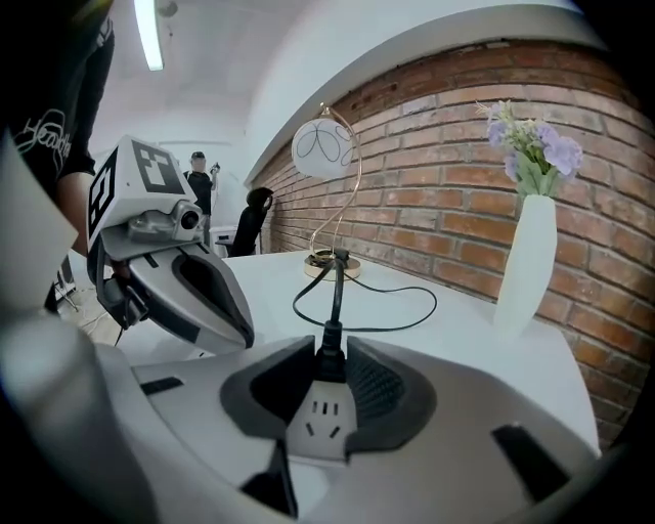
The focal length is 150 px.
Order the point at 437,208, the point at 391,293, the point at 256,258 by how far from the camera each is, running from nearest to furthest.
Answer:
the point at 391,293 → the point at 437,208 → the point at 256,258

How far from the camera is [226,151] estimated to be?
1.844 m

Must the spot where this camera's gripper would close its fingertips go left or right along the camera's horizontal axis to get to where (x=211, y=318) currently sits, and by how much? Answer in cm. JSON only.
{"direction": "left", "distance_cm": 7.3}

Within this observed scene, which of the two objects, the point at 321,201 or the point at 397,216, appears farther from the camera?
the point at 321,201

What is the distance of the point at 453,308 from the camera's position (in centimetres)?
23.8

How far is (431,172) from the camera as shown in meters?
0.327

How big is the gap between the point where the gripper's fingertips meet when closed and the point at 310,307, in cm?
13.4

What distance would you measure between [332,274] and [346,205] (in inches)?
7.62

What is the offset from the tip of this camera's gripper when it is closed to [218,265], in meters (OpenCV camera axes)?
(-0.104, -0.049, 0.030)

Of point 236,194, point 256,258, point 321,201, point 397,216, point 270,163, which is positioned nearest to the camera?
point 397,216

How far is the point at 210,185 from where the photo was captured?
5.260ft

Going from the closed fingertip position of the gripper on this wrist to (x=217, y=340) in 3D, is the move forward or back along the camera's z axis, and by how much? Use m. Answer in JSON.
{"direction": "back", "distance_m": 0.022}

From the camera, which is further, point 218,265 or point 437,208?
point 437,208

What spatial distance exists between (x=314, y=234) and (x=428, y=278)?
0.320 m

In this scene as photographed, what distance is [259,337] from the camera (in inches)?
6.42

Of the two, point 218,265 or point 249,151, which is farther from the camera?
point 249,151

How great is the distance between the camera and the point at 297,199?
93.4 centimetres

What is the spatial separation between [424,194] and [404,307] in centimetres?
30.5

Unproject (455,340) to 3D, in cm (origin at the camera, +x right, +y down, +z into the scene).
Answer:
(17.3, 10.8, 16.1)

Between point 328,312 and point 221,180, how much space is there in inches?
107.05

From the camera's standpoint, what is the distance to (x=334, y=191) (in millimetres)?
650

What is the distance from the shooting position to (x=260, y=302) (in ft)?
0.783

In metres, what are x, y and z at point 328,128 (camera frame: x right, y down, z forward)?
(-0.001, -0.250, 0.238)

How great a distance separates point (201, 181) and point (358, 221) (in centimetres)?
209.8

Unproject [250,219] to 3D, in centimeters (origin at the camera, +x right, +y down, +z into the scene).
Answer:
(-54.8, -29.2, 99.2)

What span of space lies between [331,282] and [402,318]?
0.168 meters

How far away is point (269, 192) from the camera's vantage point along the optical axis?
1060 mm
